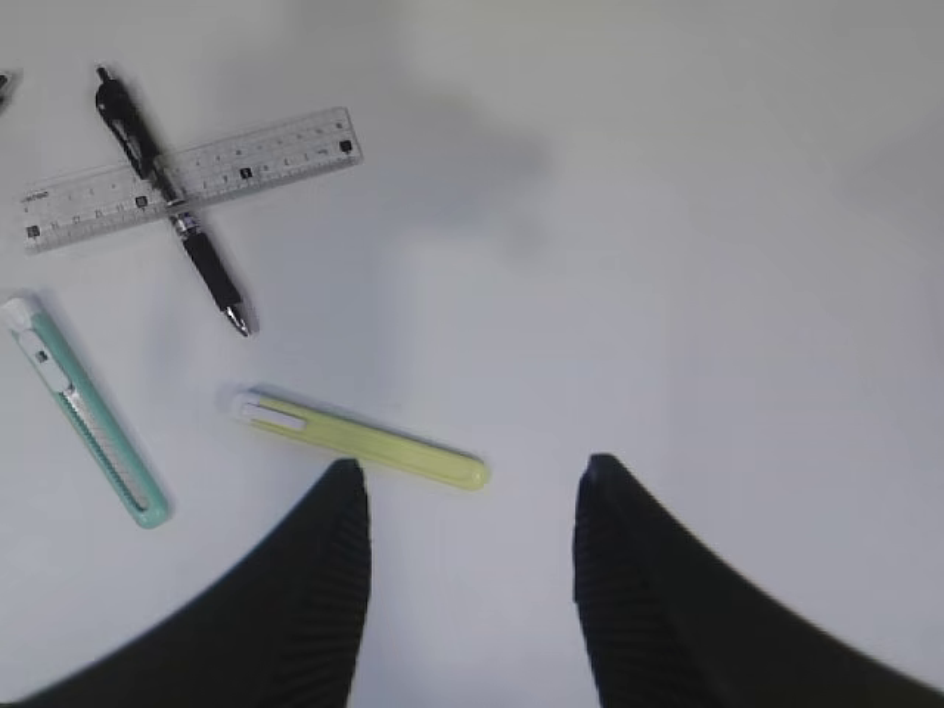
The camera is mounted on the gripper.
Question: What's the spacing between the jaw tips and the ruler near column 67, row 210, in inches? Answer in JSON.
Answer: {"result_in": 11.9}

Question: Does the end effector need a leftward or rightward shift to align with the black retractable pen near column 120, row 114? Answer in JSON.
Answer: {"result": "left"}

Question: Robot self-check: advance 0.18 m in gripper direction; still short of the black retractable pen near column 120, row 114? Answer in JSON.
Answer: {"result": true}

